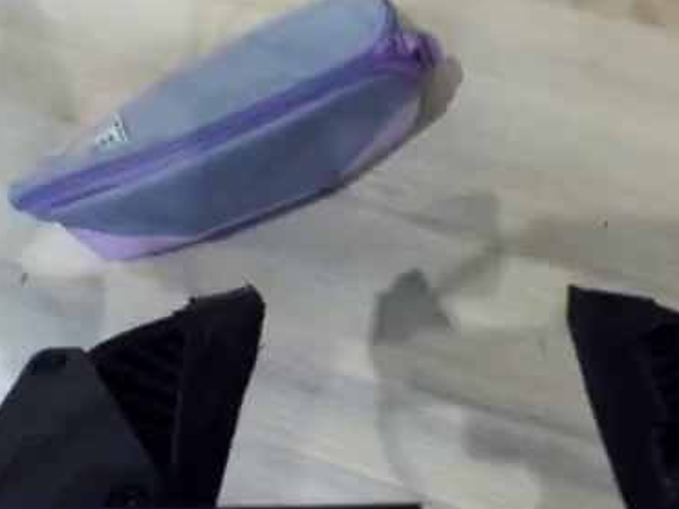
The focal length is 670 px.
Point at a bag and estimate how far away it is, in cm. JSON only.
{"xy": [269, 121], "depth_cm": 29.7}
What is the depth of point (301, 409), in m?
0.39
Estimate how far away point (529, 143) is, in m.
0.37
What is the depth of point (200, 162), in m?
0.30
